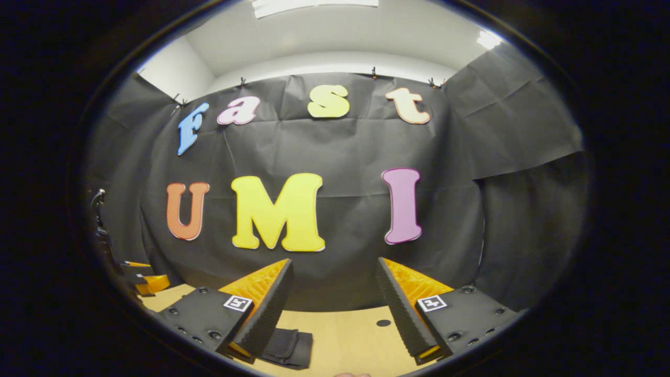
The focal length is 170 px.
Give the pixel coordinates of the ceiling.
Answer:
(324, 42)

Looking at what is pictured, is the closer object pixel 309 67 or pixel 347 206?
pixel 347 206

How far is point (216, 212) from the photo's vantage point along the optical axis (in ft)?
1.729

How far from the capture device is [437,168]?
0.644 m

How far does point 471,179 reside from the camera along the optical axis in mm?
631

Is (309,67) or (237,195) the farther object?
(309,67)

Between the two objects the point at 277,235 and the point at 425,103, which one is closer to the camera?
the point at 277,235

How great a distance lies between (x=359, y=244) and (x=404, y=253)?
20.0 centimetres

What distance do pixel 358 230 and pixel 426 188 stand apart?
1.126 feet

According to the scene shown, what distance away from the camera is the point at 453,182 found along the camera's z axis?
24.98 inches

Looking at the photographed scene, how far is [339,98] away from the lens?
0.702 m

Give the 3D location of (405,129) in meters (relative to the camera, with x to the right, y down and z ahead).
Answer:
(0.328, -0.339, 0.690)

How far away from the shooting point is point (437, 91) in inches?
28.71

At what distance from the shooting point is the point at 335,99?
698 mm

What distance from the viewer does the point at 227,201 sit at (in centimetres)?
54.3

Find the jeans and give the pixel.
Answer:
(288, 346)

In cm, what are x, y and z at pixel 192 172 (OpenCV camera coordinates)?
(-61.6, -10.0, 51.8)

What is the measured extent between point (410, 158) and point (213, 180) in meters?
0.820

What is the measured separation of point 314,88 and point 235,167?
57.9 centimetres
